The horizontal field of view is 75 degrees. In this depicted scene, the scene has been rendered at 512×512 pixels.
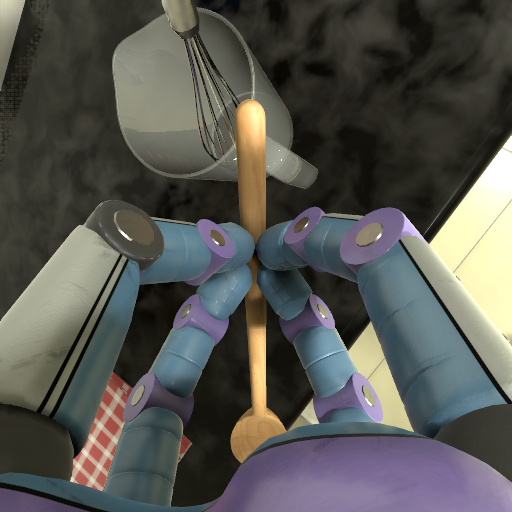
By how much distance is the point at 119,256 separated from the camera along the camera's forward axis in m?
0.083

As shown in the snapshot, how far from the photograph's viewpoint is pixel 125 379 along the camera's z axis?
49.4 centimetres

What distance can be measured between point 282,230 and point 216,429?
0.394m

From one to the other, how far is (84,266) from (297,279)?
106 millimetres

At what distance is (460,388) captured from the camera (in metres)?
0.054

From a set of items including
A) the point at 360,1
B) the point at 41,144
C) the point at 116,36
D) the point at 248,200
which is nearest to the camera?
the point at 248,200

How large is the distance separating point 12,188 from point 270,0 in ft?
1.542

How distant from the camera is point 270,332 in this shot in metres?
0.403

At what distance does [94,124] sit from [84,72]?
0.231 ft

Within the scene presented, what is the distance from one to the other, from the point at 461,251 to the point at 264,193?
3.714 feet

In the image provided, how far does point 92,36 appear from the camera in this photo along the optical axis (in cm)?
44.4

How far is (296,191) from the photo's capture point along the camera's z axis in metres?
0.372

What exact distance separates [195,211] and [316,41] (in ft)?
0.752

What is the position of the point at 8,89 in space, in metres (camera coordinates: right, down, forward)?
(-0.378, -0.254, 0.510)

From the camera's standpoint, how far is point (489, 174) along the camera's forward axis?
102.2 centimetres

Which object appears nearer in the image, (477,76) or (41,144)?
(477,76)

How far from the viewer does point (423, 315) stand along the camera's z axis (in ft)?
0.220

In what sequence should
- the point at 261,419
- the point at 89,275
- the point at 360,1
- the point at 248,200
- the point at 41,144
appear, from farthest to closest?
1. the point at 41,144
2. the point at 360,1
3. the point at 261,419
4. the point at 248,200
5. the point at 89,275

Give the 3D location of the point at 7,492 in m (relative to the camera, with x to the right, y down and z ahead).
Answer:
(-0.029, 0.028, 0.040)

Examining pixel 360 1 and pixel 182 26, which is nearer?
pixel 182 26

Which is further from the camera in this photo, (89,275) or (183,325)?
(183,325)

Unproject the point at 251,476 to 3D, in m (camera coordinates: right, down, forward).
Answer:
(0.000, 0.021, 0.032)

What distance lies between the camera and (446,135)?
1.035 feet
